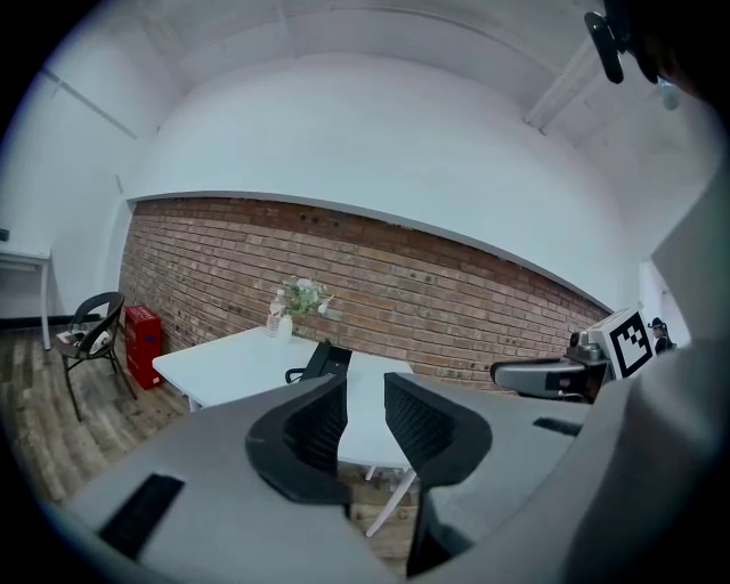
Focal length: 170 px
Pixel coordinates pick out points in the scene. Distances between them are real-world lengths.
the point at [505, 280] / the point at [402, 213] distance: 29.6 inches
the point at [376, 187] / the point at [330, 189] distance: 8.8 inches
the point at [265, 258] / the point at [485, 368] distance: 56.4 inches
which farther the point at [376, 187] or the point at [265, 258]: The point at [265, 258]
farther from camera (the point at [402, 213] vs the point at [485, 368]): The point at [485, 368]
